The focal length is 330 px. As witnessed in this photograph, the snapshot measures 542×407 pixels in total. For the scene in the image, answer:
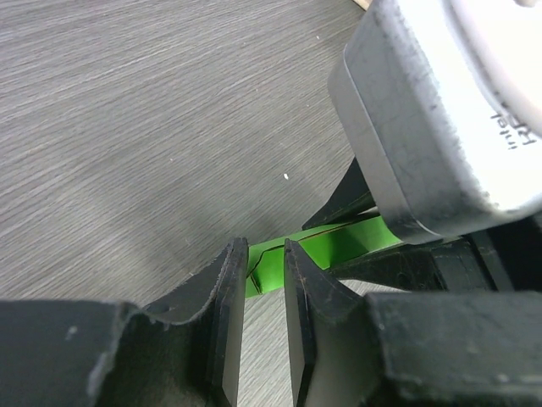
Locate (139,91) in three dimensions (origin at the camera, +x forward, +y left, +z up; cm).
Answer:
(25.1, 10.1, 8.6)

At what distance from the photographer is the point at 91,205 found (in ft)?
0.704

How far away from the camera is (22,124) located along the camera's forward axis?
0.689ft

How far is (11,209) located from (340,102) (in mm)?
213

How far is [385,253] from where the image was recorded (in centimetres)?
14.4

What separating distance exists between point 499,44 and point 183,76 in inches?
10.31

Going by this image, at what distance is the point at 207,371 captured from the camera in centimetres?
6.2

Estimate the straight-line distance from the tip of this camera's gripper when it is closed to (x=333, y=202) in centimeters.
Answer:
5.0

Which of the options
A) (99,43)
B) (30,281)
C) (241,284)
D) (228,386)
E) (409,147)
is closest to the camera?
(409,147)

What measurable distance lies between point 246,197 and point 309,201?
0.059m

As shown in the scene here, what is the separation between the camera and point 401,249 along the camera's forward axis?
13.2 centimetres

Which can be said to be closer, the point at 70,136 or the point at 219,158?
the point at 70,136

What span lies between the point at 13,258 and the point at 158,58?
0.177 metres

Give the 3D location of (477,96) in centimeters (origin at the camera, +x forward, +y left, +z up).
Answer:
(4.6, -2.9, 1.5)

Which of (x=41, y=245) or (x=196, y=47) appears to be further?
(x=196, y=47)

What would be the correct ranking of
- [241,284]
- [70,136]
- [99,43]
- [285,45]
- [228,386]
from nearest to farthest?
[228,386], [241,284], [70,136], [99,43], [285,45]

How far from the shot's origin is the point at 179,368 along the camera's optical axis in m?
0.054

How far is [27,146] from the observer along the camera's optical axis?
8.18 inches

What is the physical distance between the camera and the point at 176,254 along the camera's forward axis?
22.9 centimetres

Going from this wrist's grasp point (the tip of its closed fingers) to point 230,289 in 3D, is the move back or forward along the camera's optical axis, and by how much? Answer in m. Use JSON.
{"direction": "back", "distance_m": 0.055}

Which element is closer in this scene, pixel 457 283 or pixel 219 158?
pixel 457 283

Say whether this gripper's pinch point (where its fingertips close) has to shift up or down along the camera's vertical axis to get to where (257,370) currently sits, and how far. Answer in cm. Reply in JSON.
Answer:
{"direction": "down", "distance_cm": 9.7}

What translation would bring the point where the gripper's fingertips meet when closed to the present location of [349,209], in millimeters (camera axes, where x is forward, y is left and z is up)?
(18, -42, 16)

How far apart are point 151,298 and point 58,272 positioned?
0.056 meters

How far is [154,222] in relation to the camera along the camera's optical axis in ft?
0.751

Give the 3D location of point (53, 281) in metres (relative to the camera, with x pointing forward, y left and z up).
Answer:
(0.194, 0.129, -0.045)

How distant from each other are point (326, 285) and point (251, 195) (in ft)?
0.601
